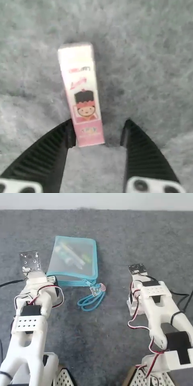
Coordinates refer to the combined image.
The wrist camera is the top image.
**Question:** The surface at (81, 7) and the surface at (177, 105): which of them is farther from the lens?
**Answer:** the surface at (177, 105)

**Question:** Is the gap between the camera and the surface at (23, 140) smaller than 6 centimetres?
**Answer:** nope

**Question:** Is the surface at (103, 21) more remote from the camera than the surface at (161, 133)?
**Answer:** nope

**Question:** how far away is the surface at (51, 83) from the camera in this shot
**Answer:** 10.7 centimetres

